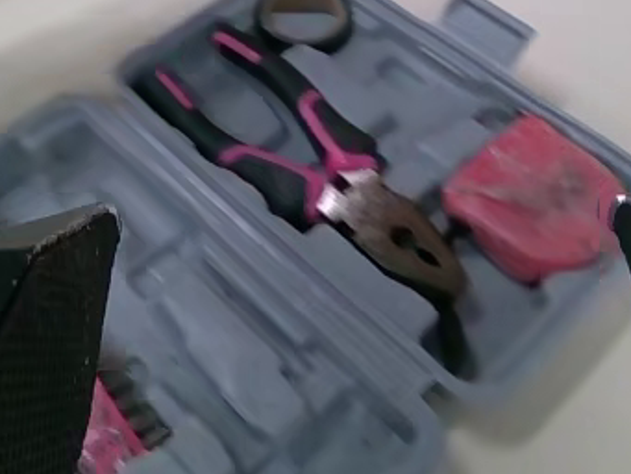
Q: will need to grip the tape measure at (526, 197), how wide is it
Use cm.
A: 5.9
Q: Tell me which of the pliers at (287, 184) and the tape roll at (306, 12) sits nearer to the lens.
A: pliers
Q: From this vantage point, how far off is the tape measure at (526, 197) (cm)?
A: 26.1
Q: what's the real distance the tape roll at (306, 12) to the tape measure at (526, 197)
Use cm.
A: 14.1
